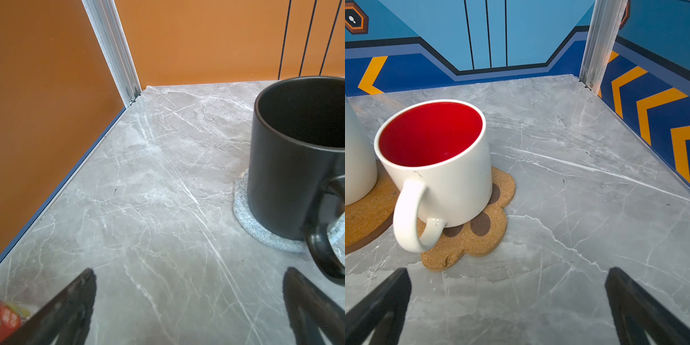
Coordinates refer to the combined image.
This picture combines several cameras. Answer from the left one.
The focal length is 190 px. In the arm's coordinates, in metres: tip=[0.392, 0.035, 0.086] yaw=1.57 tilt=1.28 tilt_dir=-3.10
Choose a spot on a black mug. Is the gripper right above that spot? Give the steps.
Black mug: pixel (318, 155)
Going straight down, the gripper lands at: (202, 318)
Error right in the image ≈ 0.074 m
Error up in the image ≈ 0.045 m
Image right, in the arm's axes = (cos(yaw), sin(yaw)) = (cos(1.57), sin(1.57)) = (0.001, 1.000)
Image up, in the arm's axes = (-sin(yaw), cos(yaw)) = (-1.000, 0.001)
Move = error right * image right + error up * image up = 0.074 * (0.001, 1.000) + 0.045 * (-1.000, 0.001) = (-0.045, 0.074) m
New position = tip + move = (0.392, 0.035) + (-0.045, 0.074) = (0.347, 0.109) m
Distance to move = sqrt((-0.045)^2 + 0.074^2) = 0.087 m
Lined up (within 0.02 m)? 0.087 >= 0.02, so no
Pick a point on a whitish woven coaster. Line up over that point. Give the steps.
Whitish woven coaster: pixel (246, 221)
Going straight down, the gripper lands at: (202, 318)
Error right in the image ≈ 0.048 m
Error up in the image ≈ 0.070 m
Image right, in the arm's axes = (cos(yaw), sin(yaw)) = (cos(1.57), sin(1.57)) = (0.001, 1.000)
Image up, in the arm's axes = (-sin(yaw), cos(yaw)) = (-1.000, 0.001)
Move = error right * image right + error up * image up = 0.048 * (0.001, 1.000) + 0.070 * (-1.000, 0.001) = (-0.070, 0.048) m
New position = tip + move = (0.392, 0.035) + (-0.070, 0.048) = (0.322, 0.083) m
Distance to move = sqrt((-0.070)^2 + 0.048^2) = 0.085 m
Lined up before the move (within 0.02 m)? 0.085 >= 0.02, so no
